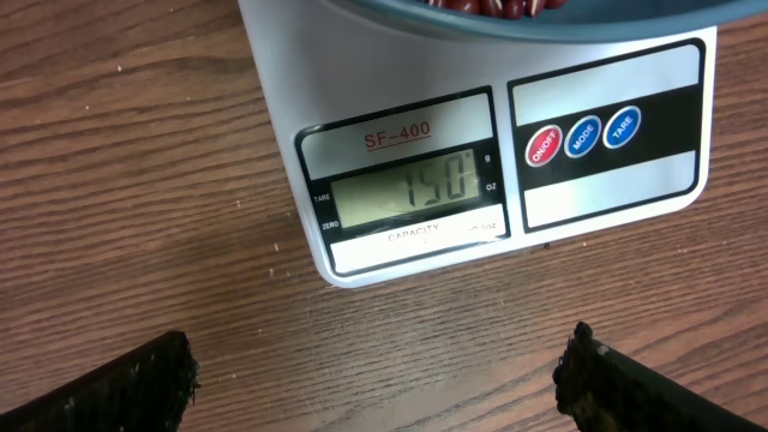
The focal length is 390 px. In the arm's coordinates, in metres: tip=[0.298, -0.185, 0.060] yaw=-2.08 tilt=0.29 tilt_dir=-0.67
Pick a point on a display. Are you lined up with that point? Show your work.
Display: at (430, 184)
Where the gripper would land: (375, 282)
Gap right in the image ≈ 0.020 m
Gap up in the image ≈ 0.039 m
Image right, in the arm's axes = (cos(yaw), sin(yaw)) = (cos(-2.08), sin(-2.08)) = (-0.487, -0.873)
Image up, in the arm's axes = (-sin(yaw), cos(yaw)) = (0.873, -0.487)
Move = gap right × image right + gap up × image up = 0.020 × (-0.487, -0.873) + 0.039 × (0.873, -0.487) = (0.024, -0.036) m
Goal = tip + move = (0.298, -0.185) + (0.024, -0.036) = (0.322, -0.221) m
Length of the move = √(0.024² + (-0.036)²) = 0.043 m
Lined up (within 0.02 m)? 0.043 ≥ 0.02, so no
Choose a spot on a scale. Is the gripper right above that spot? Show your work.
Scale: at (473, 150)
Where the gripper would land: (375, 282)
Gap right in the image ≈ 0.033 m
Gap up in the image ≈ 0.051 m
Image right, in the arm's axes = (cos(yaw), sin(yaw)) = (cos(-2.08), sin(-2.08)) = (-0.487, -0.873)
Image up, in the arm's axes = (-sin(yaw), cos(yaw)) = (0.873, -0.487)
Move = gap right × image right + gap up × image up = 0.033 × (-0.487, -0.873) + 0.051 × (0.873, -0.487) = (0.028, -0.054) m
Goal = tip + move = (0.298, -0.185) + (0.028, -0.054) = (0.326, -0.239) m
Length of the move = √(0.028² + (-0.054)²) = 0.061 m
Lined up (within 0.02 m)? 0.061 ≥ 0.02, so no
